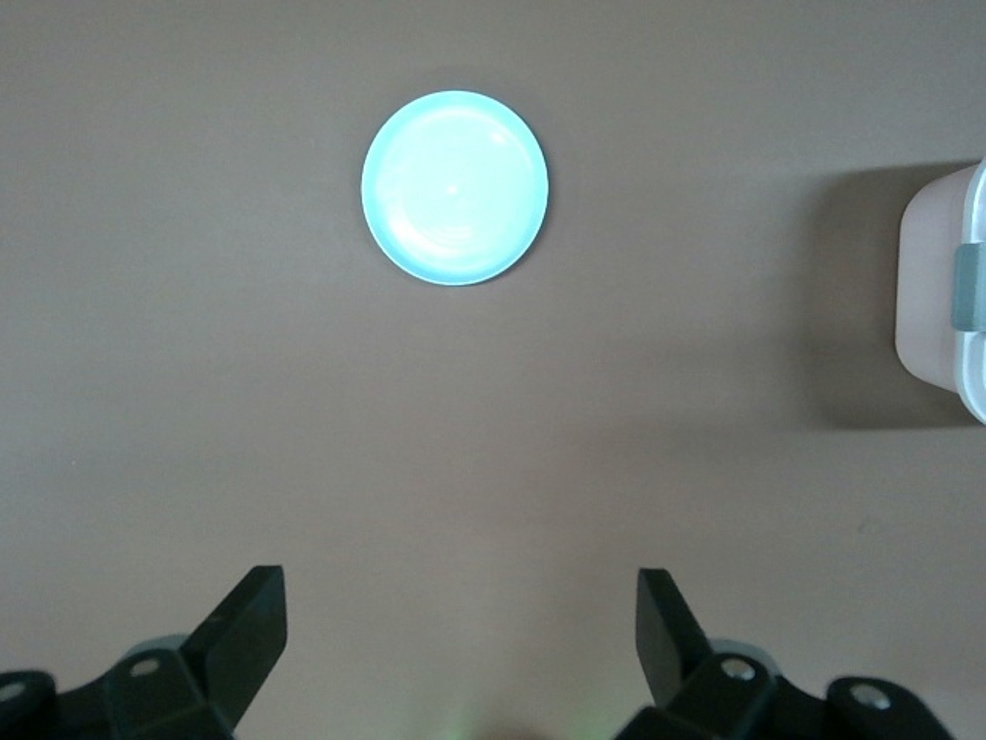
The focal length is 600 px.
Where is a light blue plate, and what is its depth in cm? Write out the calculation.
Pixel: (453, 170)
Opposite edges: (455, 91), (455, 284)
Apparent span = 284 − 91 = 193 px
True span ≈ 18.5 cm
Depth = focal length × true span ÷ apparent span = 600 × 18.5 ÷ 193 = 57.5 cm
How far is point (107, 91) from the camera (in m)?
0.614
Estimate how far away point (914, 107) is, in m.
0.559
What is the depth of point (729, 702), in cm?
9.7
